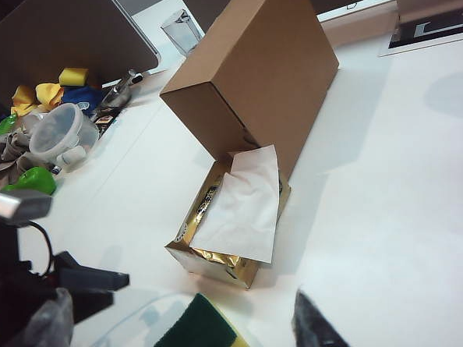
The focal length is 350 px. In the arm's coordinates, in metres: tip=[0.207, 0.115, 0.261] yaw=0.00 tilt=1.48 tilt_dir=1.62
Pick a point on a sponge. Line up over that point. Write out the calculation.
Sponge: at (198, 328)
Going straight down, the gripper lands: below the image
Offset right in the image ~ -0.141 m
Offset up in the image ~ 0.121 m
Image right, in the arm's axes = (cos(yaw), sin(yaw)) = (cos(0.00), sin(0.00)) = (1.000, 0.000)
Image up, in the arm's axes = (-sin(yaw), cos(yaw)) = (0.000, 1.000)
Move = offset right * image right + offset up * image up = -0.141 * (1.000, 0.000) + 0.121 * (0.000, 1.000) = (-0.141, 0.121) m
Goal = tip + move = (0.207, 0.115) + (-0.141, 0.121) = (0.066, 0.236) m
Length of the move = sqrt((-0.141)**2 + 0.121**2) = 0.186 m
Lined up to begin with (within 0.02 m)? 0.186 >= 0.02, so no
